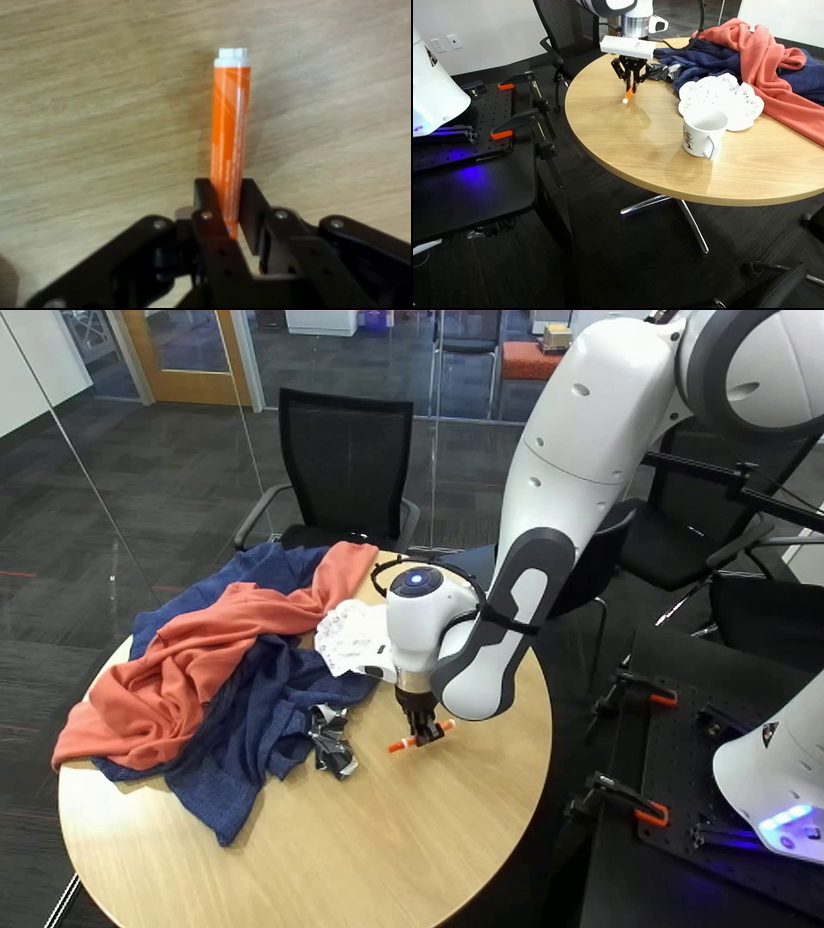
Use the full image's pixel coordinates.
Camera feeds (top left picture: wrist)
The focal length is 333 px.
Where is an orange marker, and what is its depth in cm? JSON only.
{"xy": [230, 118], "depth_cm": 14.5}
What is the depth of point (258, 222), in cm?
13.5
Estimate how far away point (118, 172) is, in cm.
18.1
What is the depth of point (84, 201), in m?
0.186
